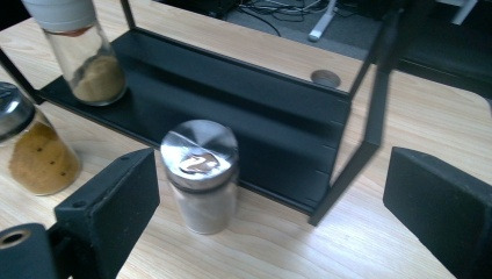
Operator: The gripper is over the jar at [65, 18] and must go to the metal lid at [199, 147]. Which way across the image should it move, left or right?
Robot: right
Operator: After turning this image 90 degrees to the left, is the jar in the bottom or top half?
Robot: bottom
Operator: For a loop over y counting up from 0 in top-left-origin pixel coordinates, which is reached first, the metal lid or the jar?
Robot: the jar
